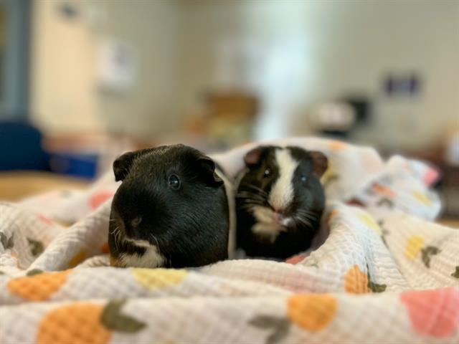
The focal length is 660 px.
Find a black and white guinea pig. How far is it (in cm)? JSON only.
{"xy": [167, 209], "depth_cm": 53.4}
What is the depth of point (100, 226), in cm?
62.6
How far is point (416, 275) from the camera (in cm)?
61.2
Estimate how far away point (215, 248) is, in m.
0.57
